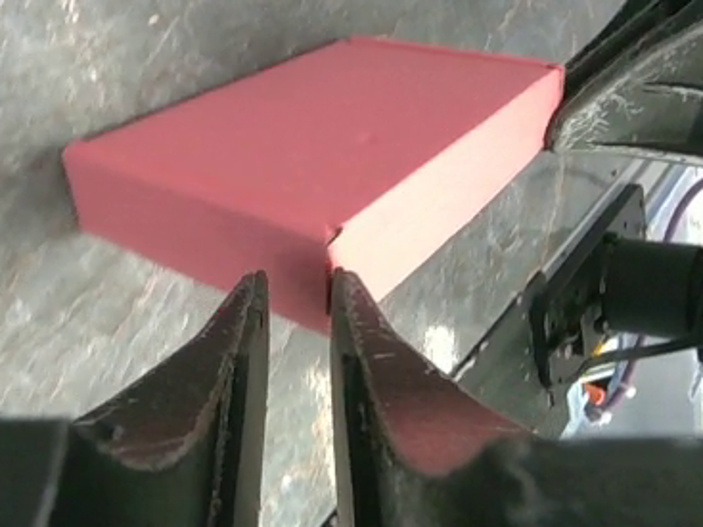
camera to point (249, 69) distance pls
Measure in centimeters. 23.6 centimeters from the camera.
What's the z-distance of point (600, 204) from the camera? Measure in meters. 0.530 meters from the camera.
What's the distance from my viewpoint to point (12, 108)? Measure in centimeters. Maybe 17.2 centimeters.
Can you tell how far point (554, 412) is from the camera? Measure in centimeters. It's roughly 47.8 centimeters from the lens.
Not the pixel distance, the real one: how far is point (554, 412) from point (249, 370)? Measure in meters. approx 0.410 meters
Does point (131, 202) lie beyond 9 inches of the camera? No
